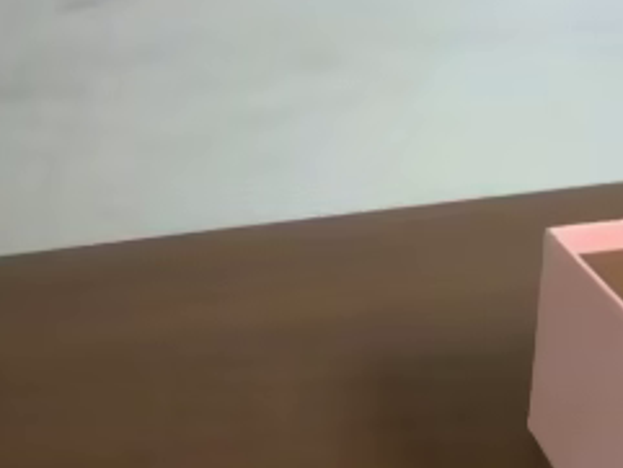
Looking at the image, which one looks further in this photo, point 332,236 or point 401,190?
point 401,190

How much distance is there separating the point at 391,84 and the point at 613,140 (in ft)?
0.606

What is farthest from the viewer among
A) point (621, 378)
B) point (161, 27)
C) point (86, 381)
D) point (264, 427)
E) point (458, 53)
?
point (458, 53)

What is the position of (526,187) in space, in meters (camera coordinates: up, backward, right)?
(0.035, -0.662, 0.167)

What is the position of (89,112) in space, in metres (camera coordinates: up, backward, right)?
(0.082, -0.589, -0.153)

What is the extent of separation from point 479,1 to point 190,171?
23.6cm

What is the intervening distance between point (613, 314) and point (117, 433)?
24.2 cm

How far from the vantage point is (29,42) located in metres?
0.566

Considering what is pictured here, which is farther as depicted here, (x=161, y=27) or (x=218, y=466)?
(x=161, y=27)

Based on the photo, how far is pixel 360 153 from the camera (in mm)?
631

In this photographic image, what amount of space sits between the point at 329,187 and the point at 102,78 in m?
0.179

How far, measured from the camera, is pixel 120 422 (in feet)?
1.357

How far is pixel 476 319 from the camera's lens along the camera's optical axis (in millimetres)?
484

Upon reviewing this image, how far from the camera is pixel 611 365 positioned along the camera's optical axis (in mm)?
301

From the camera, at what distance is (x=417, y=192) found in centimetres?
65.0

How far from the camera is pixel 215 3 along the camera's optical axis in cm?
57.7

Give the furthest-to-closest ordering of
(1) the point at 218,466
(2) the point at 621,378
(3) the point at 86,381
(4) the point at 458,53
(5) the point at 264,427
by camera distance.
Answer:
1. (4) the point at 458,53
2. (3) the point at 86,381
3. (5) the point at 264,427
4. (1) the point at 218,466
5. (2) the point at 621,378

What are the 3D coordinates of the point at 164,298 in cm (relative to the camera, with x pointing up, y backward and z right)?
(-4.2, -53.6, -9.4)

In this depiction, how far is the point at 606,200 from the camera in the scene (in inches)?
25.04

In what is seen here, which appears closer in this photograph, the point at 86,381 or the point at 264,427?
the point at 264,427

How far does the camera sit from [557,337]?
1.136ft

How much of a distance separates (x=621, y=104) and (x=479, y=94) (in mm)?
114

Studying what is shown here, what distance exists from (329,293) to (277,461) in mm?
162
